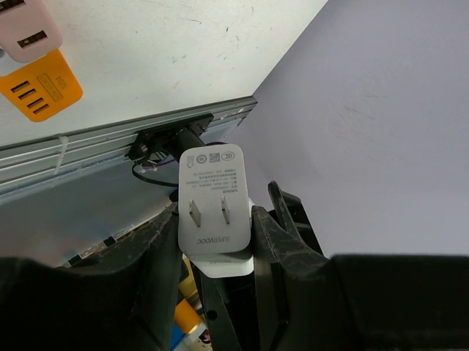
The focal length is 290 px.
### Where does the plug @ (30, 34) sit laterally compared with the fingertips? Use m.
Left 0.086 m.

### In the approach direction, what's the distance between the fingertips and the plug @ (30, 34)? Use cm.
5.1 cm.

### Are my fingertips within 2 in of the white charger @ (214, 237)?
Yes.

